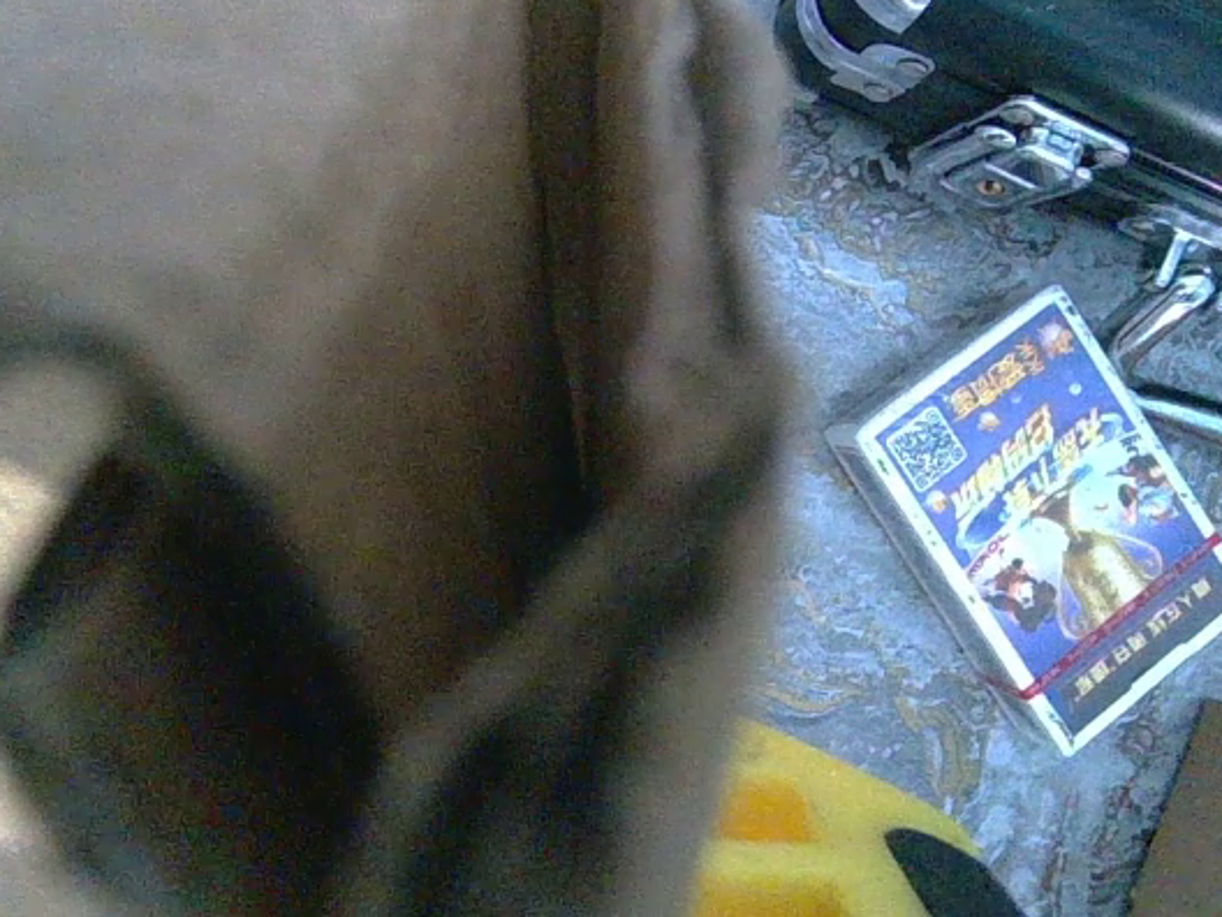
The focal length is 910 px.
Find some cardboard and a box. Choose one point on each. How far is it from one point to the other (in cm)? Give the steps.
Cardboard: pixel (1218, 881), depth ≈ 20.0 cm
Box: pixel (1017, 475), depth ≈ 19.7 cm
Gap across the image ≈ 10.2 cm
Depth gap = 20.0 - 19.7 = 0.3 cm
Straight-line distance = sqrt(gap across the image^2 + depth gap^2) = sqrt(10.2^2 + 0.3^2) = 10.2 cm
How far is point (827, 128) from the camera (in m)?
0.21
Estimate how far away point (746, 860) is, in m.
0.06
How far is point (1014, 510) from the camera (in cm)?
19.7
